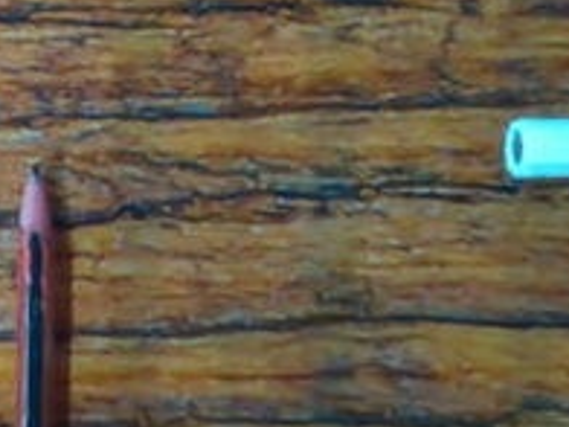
(1) Measure the straight-line distance from the surface at <114, 408> to the pencil located at <33, 390>. Tell me briefly.
Solution: About 1.7 centimetres apart.
(2) Distance from the surface at <317, 164> to the surface at <262, 129>? Tell me briefly.
Solution: approx 1.3 centimetres
(3) Distance from the surface at <451, 100> to the surface at <103, 30>? Tell me briefly.
Solution: About 7.2 centimetres, straight-line.
(4) What depth would a depth sensor at the camera report for the pencil located at <33, 390>? Tell me briefly.
Solution: 25.8 centimetres or so.
(5) Say the depth of the surface at <317, 164>. Tell me briefly.
Solution: It's about 27.2 centimetres away.
(6) What distance separates the surface at <114, 408> from the camera? Tell me briefly.
Solution: The camera is 26.3 centimetres from the surface at <114, 408>.
(7) what's the real distance the surface at <227, 210> to the surface at <448, 126>
Tell me briefly.
Solution: They're about 4.8 centimetres apart.
